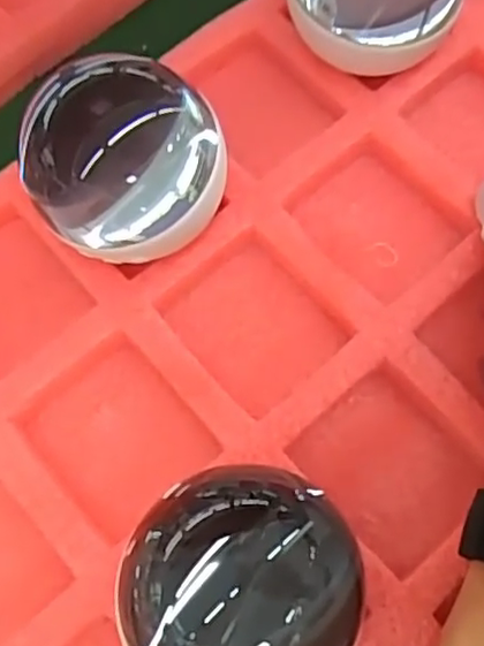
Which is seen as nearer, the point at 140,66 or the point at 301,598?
the point at 301,598

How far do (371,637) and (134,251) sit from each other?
6.53 inches

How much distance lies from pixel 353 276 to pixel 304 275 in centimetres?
2.0

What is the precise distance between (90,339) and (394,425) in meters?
0.13

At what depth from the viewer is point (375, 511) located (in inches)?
10.74

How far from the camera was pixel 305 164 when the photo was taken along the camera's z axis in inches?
12.30

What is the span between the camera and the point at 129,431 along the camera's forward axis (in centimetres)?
29.1

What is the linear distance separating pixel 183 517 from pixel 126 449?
0.07m

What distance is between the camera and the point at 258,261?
31.1 cm

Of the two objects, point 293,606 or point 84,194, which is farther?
point 84,194

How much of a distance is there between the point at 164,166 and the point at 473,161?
0.14 metres

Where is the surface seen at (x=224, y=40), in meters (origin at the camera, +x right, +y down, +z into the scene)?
(-0.008, -0.132, 0.341)

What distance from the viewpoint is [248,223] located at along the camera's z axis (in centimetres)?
30.2

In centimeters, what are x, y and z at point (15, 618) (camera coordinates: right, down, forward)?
(-8.2, 10.8, 26.7)

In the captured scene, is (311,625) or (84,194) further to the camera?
(84,194)

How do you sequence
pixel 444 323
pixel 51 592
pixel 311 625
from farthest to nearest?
1. pixel 444 323
2. pixel 51 592
3. pixel 311 625

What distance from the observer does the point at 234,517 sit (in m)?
0.22

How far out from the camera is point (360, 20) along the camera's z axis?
0.946 ft

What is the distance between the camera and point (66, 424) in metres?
0.29

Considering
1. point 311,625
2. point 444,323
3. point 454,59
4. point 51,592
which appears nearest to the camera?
point 311,625

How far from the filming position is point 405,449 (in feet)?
0.92

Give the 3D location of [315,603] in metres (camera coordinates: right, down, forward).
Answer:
(0.022, 0.084, 0.212)

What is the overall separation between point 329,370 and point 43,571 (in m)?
0.13
